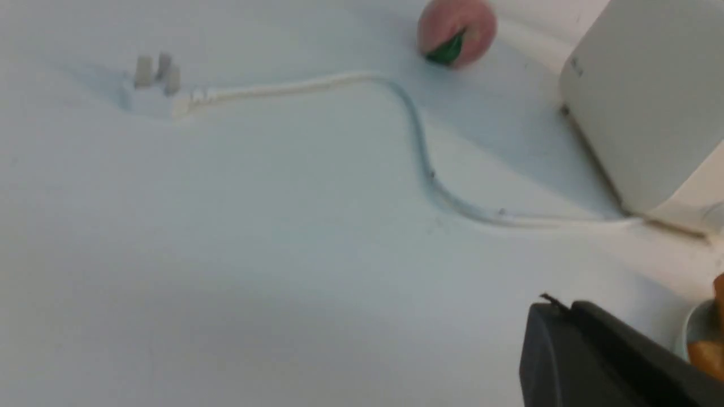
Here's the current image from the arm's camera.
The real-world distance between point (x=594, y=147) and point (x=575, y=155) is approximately 21 mm.
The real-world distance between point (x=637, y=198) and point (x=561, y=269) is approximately 113 mm.
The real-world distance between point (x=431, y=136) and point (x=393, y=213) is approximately 114 mm.
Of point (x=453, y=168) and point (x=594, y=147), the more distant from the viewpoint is point (x=594, y=147).
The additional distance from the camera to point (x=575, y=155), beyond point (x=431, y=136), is 69 mm.
